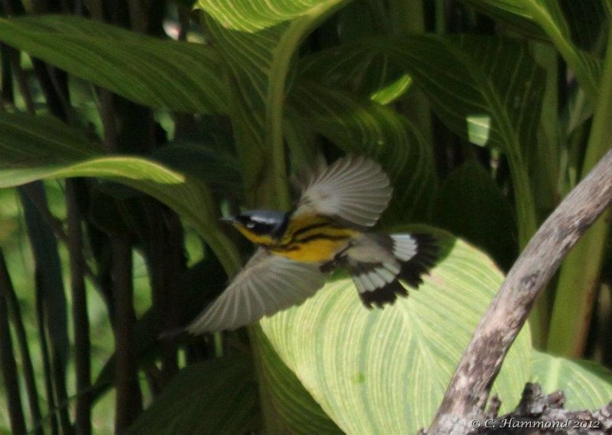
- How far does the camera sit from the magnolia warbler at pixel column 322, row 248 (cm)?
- 87.9 cm.
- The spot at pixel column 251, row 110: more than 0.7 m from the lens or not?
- Yes.
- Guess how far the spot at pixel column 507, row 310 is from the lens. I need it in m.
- 0.722 m.
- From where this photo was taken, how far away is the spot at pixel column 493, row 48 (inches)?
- 40.5 in.
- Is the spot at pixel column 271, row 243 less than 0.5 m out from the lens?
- No.
